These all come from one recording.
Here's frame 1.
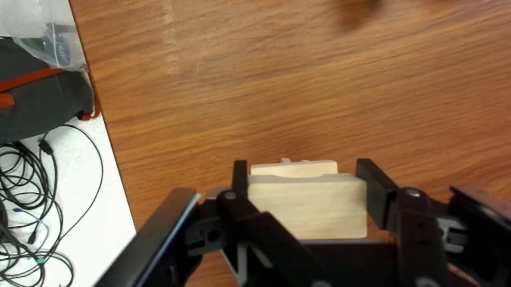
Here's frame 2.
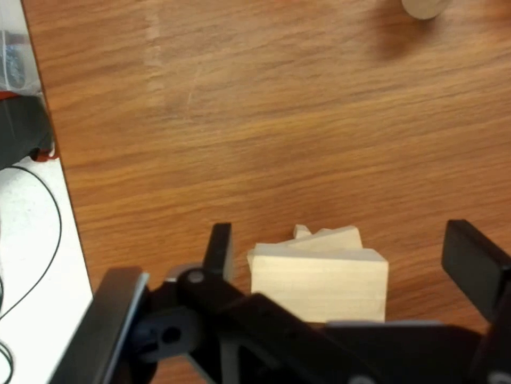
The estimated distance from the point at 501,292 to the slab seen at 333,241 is 9.4 cm.
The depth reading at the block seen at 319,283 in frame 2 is 18.3 cm.
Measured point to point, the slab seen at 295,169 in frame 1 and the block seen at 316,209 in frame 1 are 3.2 cm apart.
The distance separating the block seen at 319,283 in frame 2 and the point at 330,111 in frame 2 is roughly 11.4 cm.
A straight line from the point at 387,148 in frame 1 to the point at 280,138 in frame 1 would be 9.1 cm long.
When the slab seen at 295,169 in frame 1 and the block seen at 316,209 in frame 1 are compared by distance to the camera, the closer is the block.
